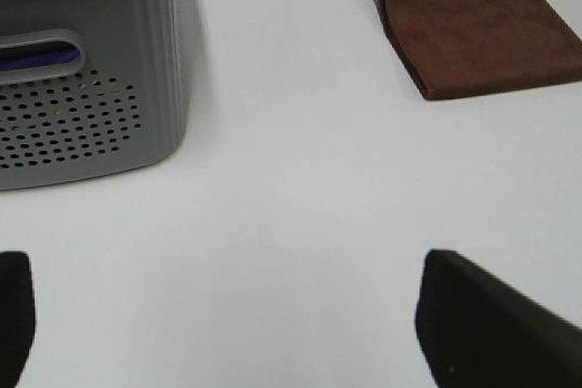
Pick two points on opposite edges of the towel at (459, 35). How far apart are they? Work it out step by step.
Physical size ≈ 16.8 cm
Opposite edges: (389, 39), (572, 29)
Size in pixels = √((572 − 389)² + (39 − 29)²) = 183 px
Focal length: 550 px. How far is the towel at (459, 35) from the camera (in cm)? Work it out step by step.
Distance from the camera = focal length × physical size / size in pixels = 550 × 16.8 / 183 = 50.5 cm
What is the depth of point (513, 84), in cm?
48.6
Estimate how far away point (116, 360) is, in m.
0.348
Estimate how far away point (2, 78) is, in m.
0.333
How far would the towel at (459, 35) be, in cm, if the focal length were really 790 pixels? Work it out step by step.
Distance from the camera = focal length × physical size / size in pixels = 790 × 16.8 / 183 = 72.5 cm
